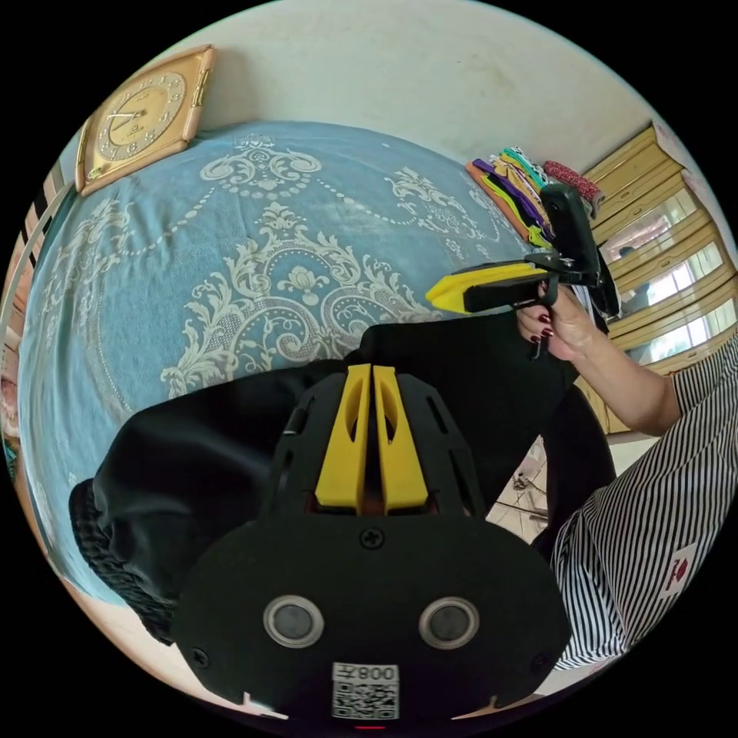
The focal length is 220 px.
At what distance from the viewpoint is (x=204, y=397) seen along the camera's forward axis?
0.167 meters

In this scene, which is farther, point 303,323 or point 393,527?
point 303,323

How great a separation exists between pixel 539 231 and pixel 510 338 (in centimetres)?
73.0

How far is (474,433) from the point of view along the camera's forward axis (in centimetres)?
29.6

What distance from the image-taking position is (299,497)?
0.197 feet

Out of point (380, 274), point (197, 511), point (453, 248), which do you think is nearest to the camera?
point (197, 511)

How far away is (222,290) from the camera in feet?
0.749

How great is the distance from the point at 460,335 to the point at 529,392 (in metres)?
0.211

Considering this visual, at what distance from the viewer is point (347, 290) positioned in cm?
29.7

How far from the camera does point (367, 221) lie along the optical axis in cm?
34.9

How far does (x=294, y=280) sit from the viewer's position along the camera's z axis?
0.885 ft

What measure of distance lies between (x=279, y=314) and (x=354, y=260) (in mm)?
151

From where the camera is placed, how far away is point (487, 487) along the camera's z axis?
279mm

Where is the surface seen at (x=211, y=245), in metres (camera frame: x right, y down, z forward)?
(-0.236, -0.190, 0.231)

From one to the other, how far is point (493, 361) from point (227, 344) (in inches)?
16.09

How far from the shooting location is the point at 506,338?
0.379 metres

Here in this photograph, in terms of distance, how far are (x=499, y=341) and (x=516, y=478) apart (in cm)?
127.6

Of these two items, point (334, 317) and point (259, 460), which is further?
point (334, 317)

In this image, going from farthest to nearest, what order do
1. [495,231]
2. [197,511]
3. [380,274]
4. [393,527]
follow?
[495,231], [380,274], [197,511], [393,527]

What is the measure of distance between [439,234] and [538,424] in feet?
1.567

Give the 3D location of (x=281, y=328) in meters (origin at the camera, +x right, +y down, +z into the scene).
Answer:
(-0.110, -0.057, 0.249)

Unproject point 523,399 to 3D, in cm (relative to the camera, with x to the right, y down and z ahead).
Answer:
(29.9, 4.8, 36.2)

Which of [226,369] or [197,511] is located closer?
[197,511]
